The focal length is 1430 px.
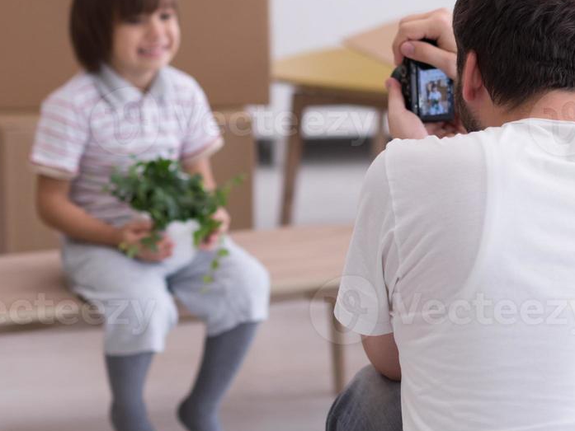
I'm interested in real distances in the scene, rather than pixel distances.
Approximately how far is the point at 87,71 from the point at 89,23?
0.29 ft

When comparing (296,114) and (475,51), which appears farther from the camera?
(296,114)

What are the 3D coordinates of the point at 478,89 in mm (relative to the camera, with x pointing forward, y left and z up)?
(1466, -197, 130)

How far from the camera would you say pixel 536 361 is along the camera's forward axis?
1.29 metres

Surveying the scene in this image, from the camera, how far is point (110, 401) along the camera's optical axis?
2.83m

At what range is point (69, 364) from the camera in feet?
9.95

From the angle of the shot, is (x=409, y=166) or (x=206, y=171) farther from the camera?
(x=206, y=171)

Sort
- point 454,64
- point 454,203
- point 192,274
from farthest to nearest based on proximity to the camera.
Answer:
point 192,274, point 454,64, point 454,203

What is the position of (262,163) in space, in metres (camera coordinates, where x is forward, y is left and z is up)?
(4.60, 0.08, 0.17)

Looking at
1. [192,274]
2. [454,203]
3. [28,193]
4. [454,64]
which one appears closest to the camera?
[454,203]

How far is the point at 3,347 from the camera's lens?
3.14 m

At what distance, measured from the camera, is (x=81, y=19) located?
8.34 feet

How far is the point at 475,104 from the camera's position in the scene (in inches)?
58.0

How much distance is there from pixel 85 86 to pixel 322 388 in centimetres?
79

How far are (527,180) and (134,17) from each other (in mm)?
1331

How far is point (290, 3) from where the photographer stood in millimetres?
4296

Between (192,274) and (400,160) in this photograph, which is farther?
(192,274)

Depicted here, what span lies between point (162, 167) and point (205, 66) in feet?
2.22

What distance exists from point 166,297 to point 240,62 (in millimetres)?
765

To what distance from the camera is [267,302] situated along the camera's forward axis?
8.22ft

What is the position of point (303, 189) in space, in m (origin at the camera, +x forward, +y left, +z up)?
(4.26, -0.05, 0.08)

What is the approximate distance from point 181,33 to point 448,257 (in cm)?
179

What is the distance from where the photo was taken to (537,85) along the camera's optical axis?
1.42 m
